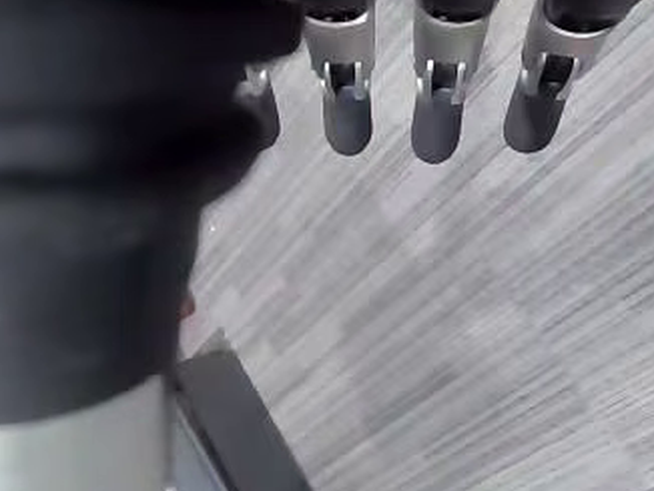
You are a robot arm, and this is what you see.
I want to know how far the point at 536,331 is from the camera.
Around 27.4 inches.
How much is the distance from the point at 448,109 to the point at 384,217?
The distance is about 25.3 inches.
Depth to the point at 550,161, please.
It's roughly 25.9 inches from the lens.
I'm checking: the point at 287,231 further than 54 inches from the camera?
No
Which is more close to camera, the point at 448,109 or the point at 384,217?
Going with the point at 448,109.
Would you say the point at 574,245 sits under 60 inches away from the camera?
Yes
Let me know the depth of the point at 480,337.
Estimated at 29.1 inches.
